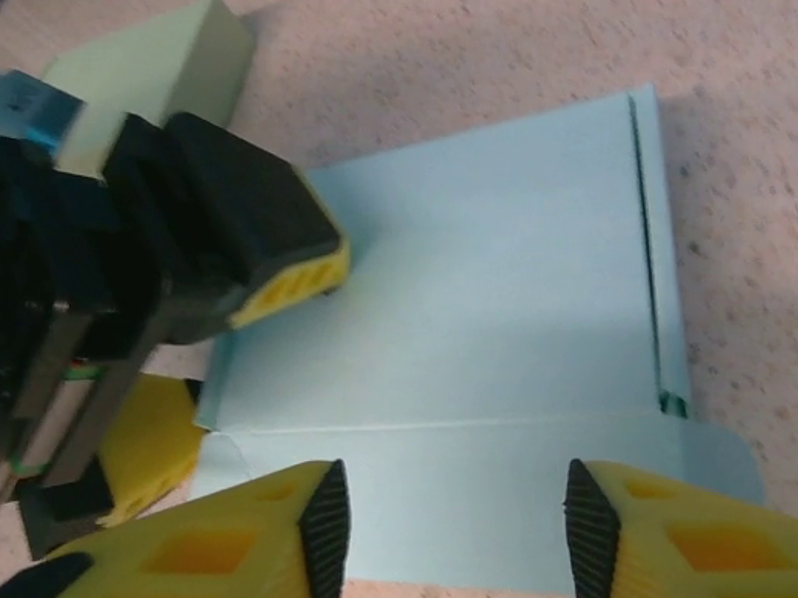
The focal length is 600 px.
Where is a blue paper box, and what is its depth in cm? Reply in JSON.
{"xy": [491, 275], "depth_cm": 18.2}
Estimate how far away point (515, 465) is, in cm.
16.0
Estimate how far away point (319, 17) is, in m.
0.365
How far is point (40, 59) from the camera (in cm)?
54.1
